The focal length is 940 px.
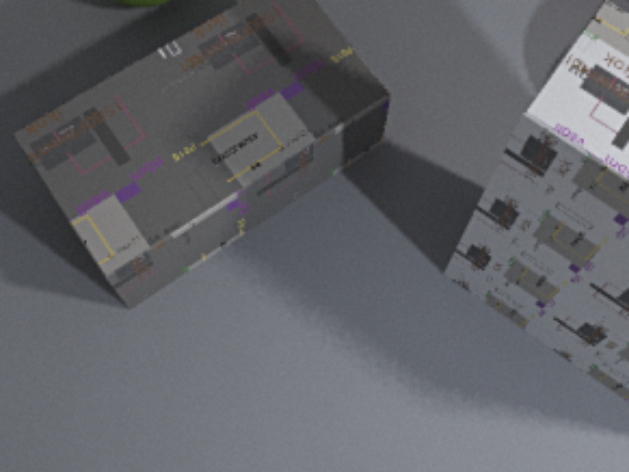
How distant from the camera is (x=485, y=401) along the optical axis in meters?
0.497

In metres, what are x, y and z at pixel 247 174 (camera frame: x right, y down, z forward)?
(-0.033, -0.031, 0.466)

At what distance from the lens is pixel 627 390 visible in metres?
0.482

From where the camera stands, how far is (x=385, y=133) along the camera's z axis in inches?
21.42

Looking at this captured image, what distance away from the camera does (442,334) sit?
508mm

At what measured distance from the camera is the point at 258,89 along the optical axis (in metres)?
0.480

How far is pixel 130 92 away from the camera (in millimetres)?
479

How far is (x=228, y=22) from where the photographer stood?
0.492 m

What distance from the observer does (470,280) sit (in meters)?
0.498

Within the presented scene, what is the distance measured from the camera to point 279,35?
490mm
